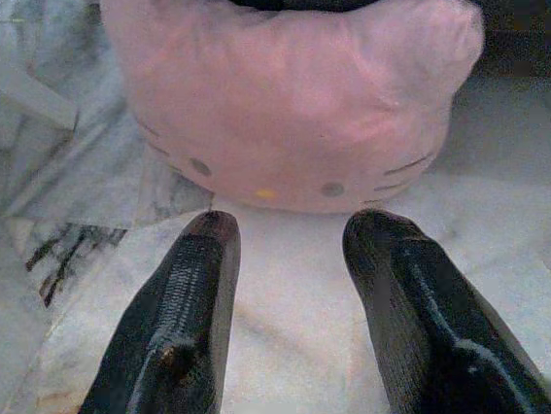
point (370, 78) camera range = 37.0 cm
point (169, 115) camera range = 47.9 cm
point (177, 120) camera range = 48.0 cm
point (158, 13) camera range = 40.1 cm
the pillow at (289, 103) camera range = 40.7 cm
point (286, 156) camera range = 47.2 cm
